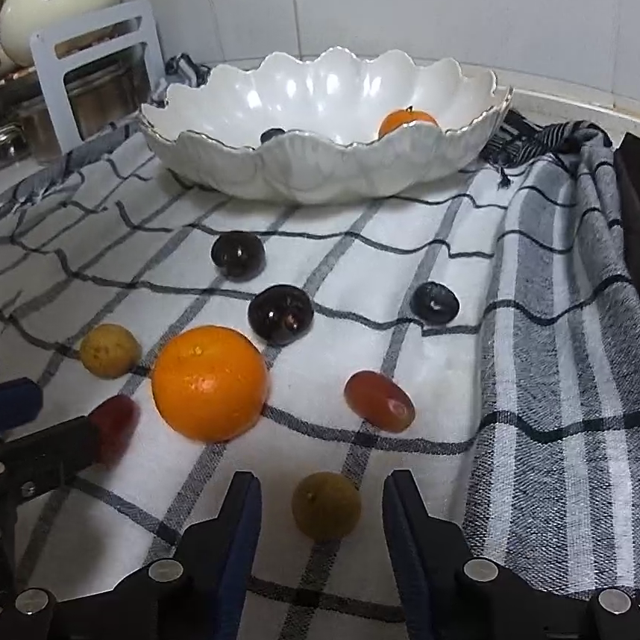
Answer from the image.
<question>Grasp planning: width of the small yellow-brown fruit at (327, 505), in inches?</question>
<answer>0.9 in</answer>
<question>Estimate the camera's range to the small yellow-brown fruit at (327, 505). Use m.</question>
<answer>0.134 m</answer>
